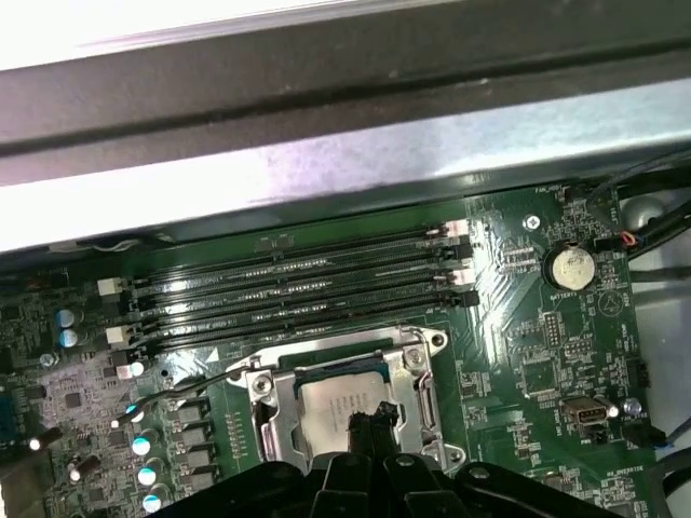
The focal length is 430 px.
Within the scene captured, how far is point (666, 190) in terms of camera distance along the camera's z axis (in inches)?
8.59

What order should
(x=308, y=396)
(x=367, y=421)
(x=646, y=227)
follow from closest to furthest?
(x=367, y=421)
(x=308, y=396)
(x=646, y=227)

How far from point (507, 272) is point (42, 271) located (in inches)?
8.46

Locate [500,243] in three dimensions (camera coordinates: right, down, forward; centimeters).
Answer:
(7.3, -1.0, 20.0)

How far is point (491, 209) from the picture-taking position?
200 mm

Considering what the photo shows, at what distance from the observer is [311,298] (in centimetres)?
19.6

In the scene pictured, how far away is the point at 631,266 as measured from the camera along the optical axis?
218 millimetres

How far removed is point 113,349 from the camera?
195 millimetres

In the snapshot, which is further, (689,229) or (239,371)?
(689,229)

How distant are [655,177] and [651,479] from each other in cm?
14.7

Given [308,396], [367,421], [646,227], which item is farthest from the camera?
[646,227]

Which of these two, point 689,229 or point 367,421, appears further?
point 689,229

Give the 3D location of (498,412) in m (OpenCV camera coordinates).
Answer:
(0.073, 0.070, 0.202)

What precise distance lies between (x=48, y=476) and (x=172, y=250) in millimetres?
118

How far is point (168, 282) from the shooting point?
0.194 metres

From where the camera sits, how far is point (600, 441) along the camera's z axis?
19.5cm

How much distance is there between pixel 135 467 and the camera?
0.197m

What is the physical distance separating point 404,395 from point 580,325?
9.1 centimetres

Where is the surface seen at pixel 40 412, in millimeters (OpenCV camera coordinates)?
(-140, 68, 195)

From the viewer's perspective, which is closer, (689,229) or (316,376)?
(316,376)

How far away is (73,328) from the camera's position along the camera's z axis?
0.191m

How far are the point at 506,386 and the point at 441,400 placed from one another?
0.032 m
